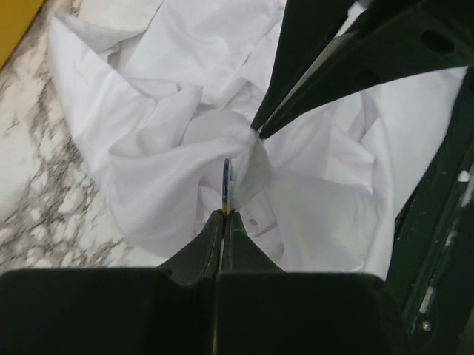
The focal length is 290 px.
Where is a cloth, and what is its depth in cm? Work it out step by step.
Pixel: (308, 177)
Edge pixels: (64, 111), (434, 151)
Span in pixels = sqrt((434 - 64)^2 + (151 - 111)^2) = 372 px
Physical span: about 46.5 cm
Depth = focal length * physical span / span in pixels = 290 * 46.5 / 372 = 36.2 cm
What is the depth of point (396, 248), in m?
0.38
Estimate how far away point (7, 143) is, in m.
0.38
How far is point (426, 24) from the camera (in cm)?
6.4
